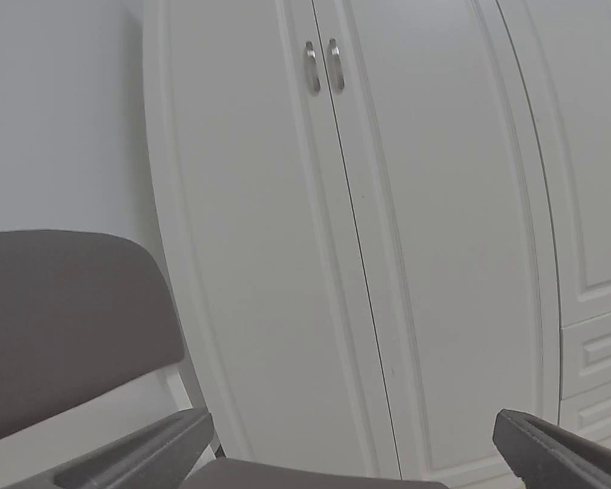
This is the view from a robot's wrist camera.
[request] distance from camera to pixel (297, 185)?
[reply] Roughly 583 mm.
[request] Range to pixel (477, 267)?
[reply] Roughly 539 mm.
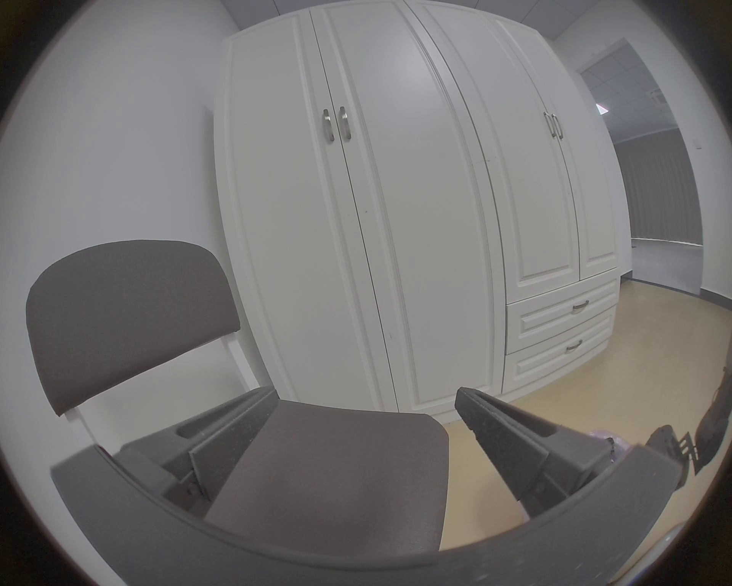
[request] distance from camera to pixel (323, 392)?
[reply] Roughly 603 mm.
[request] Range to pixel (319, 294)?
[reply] Roughly 534 mm.
